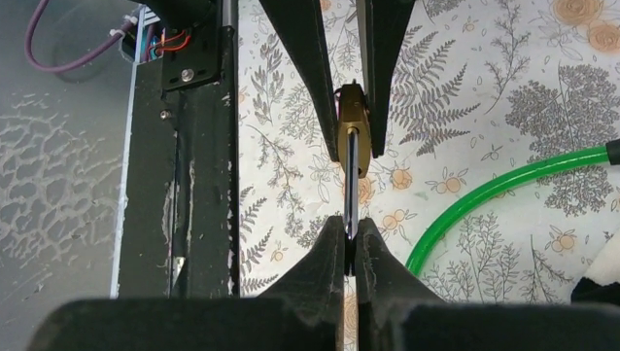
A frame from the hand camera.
1. What distance separates the spot at column 517, row 282 from the camera?
a) 992 mm
b) 162 mm
c) 542 mm
d) 297 mm
d
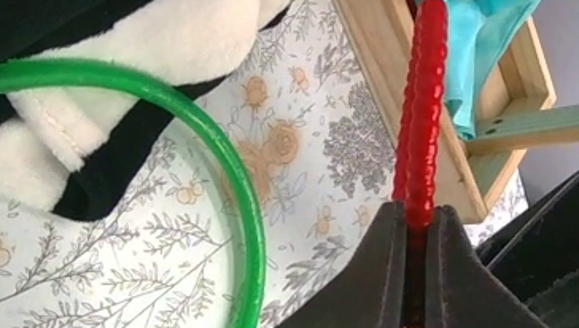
2. What distance separates the spot at column 204, row 104 from the camera?
a) 421 mm
b) 201 mm
c) 46 mm
d) 96 mm
a
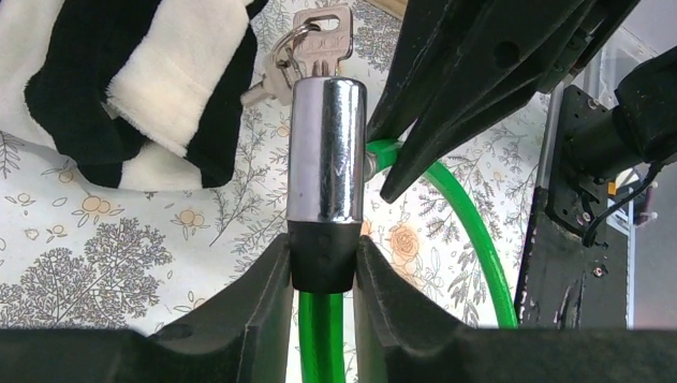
3. What distance separates the spot at column 318, row 367 from the camera?
a) 216 mm
b) 590 mm
c) 130 mm
d) 357 mm
c
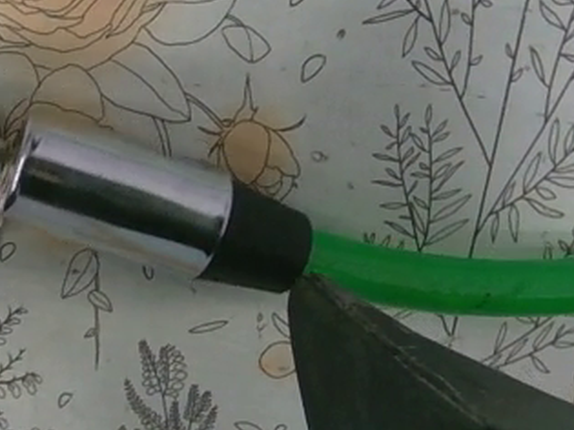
4. What distance separates the spot at column 507, row 385 from the camera?
a) 23 mm
b) 211 mm
c) 48 mm
d) 100 mm
d
